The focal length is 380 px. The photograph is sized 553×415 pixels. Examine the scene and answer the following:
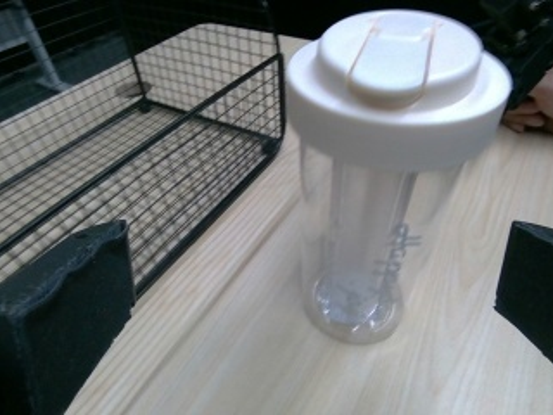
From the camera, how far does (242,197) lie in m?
0.345

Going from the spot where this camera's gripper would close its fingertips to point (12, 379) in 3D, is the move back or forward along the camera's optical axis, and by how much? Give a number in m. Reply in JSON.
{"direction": "back", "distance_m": 0.058}

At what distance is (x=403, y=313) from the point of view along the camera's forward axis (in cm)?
23.9

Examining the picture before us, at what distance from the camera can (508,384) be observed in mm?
215

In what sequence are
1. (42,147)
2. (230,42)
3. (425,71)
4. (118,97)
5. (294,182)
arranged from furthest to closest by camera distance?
1. (230,42)
2. (118,97)
3. (42,147)
4. (294,182)
5. (425,71)

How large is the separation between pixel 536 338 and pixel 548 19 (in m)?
0.342

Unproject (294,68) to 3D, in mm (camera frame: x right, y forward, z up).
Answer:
(7, 143, 53)

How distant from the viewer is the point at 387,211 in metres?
0.151

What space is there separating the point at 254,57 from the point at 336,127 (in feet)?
1.584

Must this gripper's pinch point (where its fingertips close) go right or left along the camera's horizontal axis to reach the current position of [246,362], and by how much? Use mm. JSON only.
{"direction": "left", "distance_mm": 30}

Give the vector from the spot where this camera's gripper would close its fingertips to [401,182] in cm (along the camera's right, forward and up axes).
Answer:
(3.5, 2.5, 1.7)

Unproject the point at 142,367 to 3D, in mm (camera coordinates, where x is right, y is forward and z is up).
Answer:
(-85, 238, -101)

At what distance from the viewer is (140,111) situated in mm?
461

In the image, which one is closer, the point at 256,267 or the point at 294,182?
the point at 256,267

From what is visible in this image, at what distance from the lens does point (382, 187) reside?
0.142 metres

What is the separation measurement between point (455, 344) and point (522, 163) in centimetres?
21.8

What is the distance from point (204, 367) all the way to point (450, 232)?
8.38 inches

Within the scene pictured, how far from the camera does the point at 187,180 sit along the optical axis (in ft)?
1.194

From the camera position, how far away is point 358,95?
12.4 centimetres

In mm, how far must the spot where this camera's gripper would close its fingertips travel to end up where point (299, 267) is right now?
178

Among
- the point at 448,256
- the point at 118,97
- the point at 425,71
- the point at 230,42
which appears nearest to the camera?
the point at 425,71

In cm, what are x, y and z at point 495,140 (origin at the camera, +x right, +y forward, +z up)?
(22.7, 38.5, 6.9)

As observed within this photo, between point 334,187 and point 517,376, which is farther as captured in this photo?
point 517,376

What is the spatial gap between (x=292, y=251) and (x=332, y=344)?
0.267ft

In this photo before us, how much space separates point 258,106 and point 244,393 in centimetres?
33.5

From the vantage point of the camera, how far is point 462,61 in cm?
12.6
